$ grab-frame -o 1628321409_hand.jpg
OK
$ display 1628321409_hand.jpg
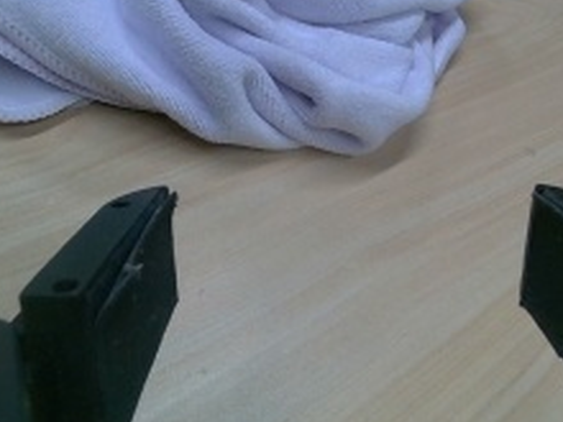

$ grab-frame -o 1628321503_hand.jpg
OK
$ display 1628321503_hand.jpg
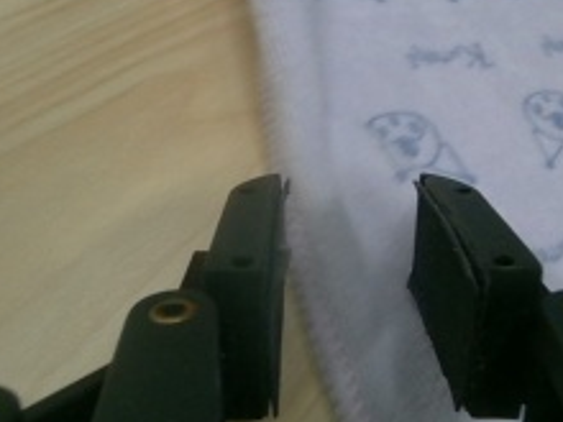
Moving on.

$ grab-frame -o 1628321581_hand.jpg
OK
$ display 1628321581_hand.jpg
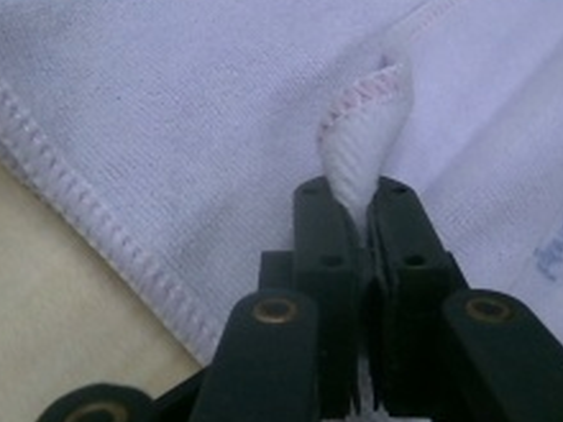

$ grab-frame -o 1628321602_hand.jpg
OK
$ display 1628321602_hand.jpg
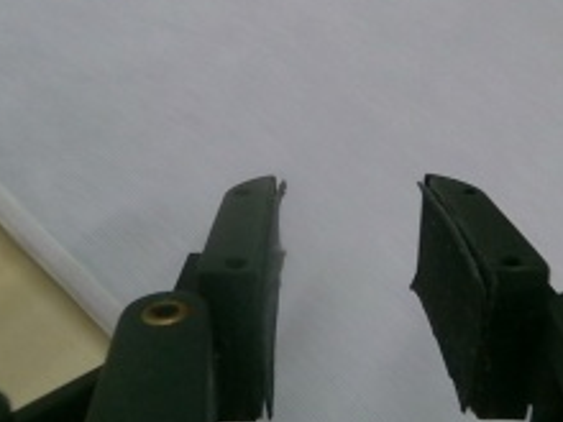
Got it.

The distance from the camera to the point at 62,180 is 17 cm.
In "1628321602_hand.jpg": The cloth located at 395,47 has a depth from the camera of 24 cm.
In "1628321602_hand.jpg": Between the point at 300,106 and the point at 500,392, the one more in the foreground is the point at 500,392.
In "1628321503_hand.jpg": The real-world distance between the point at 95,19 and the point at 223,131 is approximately 4 cm.
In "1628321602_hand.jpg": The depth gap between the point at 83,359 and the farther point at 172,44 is 7 cm.
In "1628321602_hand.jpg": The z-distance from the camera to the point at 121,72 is 20 cm.
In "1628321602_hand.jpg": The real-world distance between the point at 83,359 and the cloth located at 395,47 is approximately 18 cm.
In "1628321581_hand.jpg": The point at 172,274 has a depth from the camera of 10 cm.
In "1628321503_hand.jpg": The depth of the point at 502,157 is 14 cm.
